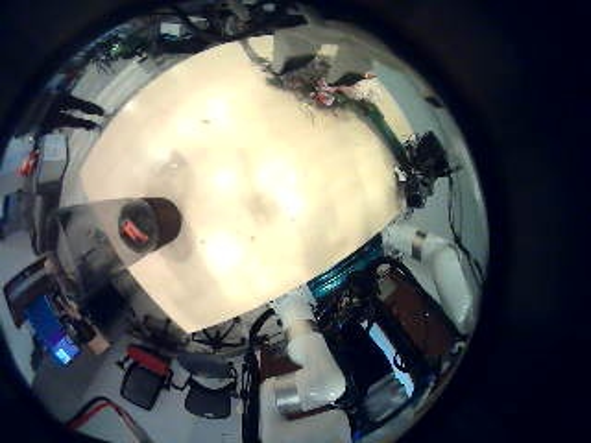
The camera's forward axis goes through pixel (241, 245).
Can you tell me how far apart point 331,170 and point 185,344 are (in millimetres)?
2205

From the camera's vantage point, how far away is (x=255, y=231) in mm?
315

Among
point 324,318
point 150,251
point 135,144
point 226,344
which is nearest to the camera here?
point 150,251

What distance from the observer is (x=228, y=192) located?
0.956 feet

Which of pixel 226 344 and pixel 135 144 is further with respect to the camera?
pixel 226 344

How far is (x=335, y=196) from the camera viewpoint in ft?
0.913

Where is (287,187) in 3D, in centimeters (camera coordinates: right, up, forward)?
(10.2, 12.8, 28.1)

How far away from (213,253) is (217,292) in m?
0.118

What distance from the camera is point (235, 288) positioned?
366 millimetres

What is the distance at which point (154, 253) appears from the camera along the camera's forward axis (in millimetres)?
347

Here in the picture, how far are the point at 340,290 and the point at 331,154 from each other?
0.449 m

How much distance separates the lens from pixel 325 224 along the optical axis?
11.82 inches

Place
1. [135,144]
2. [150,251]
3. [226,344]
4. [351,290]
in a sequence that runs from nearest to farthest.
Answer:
[150,251] → [135,144] → [351,290] → [226,344]

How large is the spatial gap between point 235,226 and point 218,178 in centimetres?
11.4

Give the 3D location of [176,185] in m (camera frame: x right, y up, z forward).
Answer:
(-0.150, 0.141, 0.289)

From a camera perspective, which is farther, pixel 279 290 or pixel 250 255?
pixel 279 290

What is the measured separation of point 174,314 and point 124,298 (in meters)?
1.649

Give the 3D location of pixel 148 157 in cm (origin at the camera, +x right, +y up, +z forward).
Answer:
(-23.1, 22.1, 26.7)

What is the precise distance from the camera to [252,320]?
1359 millimetres

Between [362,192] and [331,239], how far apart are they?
15.4 centimetres

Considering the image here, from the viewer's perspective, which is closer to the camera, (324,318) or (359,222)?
(359,222)

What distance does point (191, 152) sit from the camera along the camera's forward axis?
265mm

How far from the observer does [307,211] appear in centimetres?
29.4
